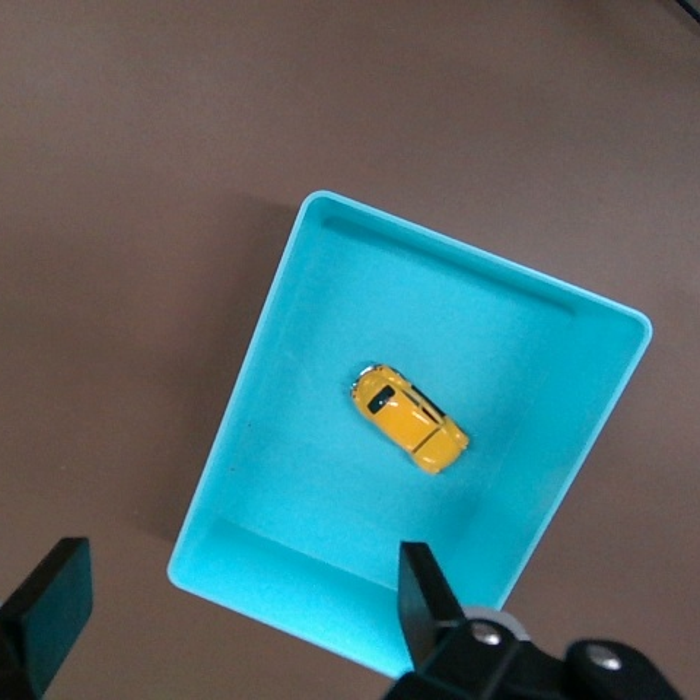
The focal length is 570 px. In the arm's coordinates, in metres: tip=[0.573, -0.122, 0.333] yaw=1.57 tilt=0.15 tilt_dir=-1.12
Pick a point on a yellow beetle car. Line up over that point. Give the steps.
Yellow beetle car: pixel (385, 397)
Where the gripper would land: (323, 350)
Gap right in the picture ≈ 0.053 m
Gap up in the picture ≈ -0.033 m
Picture right, in the arm's axes = (cos(yaw), sin(yaw)) = (cos(1.57), sin(1.57)) = (0.001, 1.000)
Picture up, in the arm's axes = (-sin(yaw), cos(yaw)) = (-1.000, 0.001)
Move = gap right · picture right + gap up · picture up = 0.053 · (0.001, 1.000) + (-0.033) · (-1.000, 0.001) = (0.033, 0.053) m
Target = tip + move = (0.573, -0.122) + (0.033, 0.053) = (0.606, -0.069) m
Length of the move = √(0.033² + 0.053²) = 0.062 m
Lined up before moving (within 0.02 m)? 0.062 ≥ 0.02, so no
